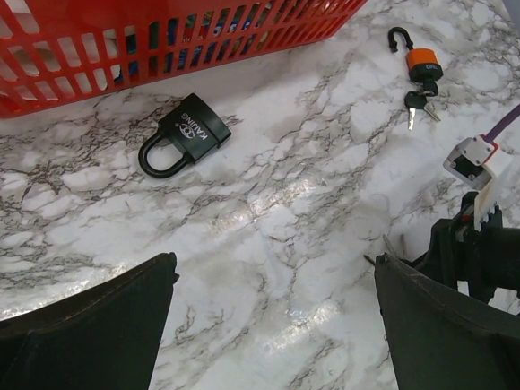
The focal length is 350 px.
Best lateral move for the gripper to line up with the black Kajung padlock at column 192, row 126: left.
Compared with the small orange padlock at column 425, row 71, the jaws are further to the left in the image.
